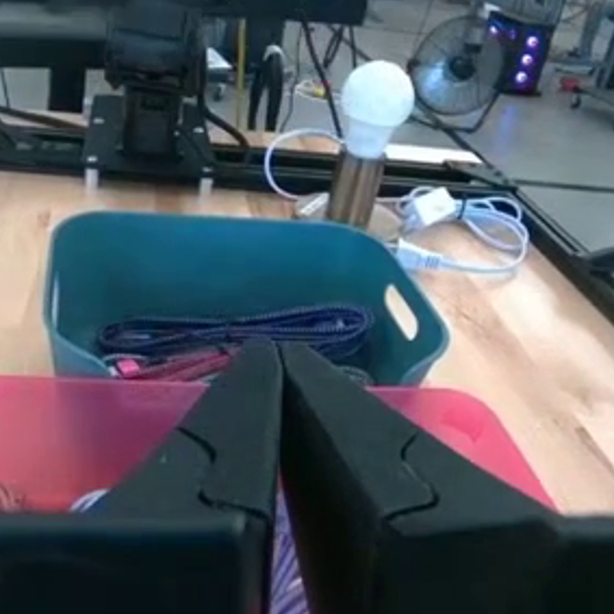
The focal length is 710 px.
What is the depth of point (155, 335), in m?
0.411
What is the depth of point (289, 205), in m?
0.656
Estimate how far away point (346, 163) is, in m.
0.584
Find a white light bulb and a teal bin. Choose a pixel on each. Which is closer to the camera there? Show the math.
White light bulb: at (376, 94), depth ≈ 54.7 cm
Teal bin: at (139, 265), depth ≈ 43.0 cm
Depths: 43.0 < 54.7
Closer: teal bin
